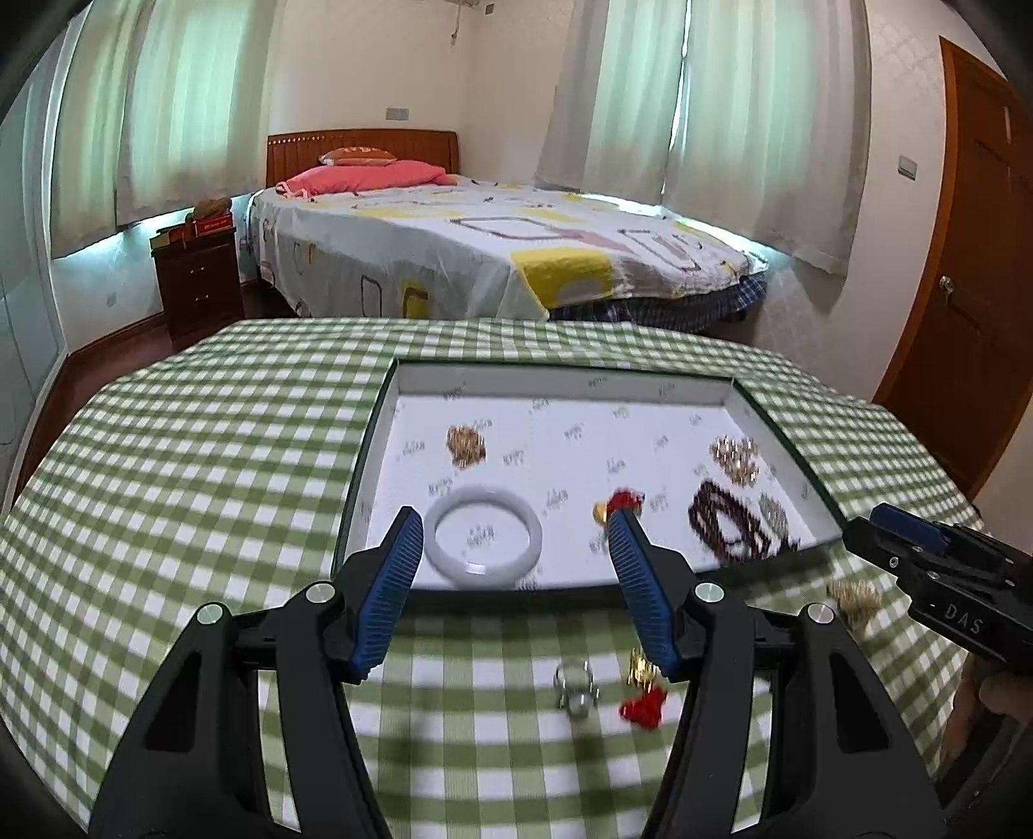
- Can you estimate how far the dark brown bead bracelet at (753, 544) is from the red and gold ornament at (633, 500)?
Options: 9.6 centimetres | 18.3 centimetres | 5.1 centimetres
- 9.6 centimetres
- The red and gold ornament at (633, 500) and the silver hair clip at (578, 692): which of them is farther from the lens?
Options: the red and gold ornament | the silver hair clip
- the red and gold ornament
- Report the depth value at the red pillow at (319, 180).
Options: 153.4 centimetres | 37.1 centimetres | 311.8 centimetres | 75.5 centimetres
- 153.4 centimetres
